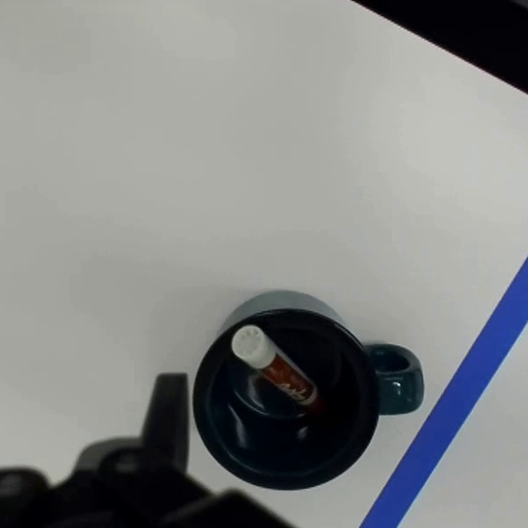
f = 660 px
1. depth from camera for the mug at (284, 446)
39.2 centimeters
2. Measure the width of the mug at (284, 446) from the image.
10.5 centimeters
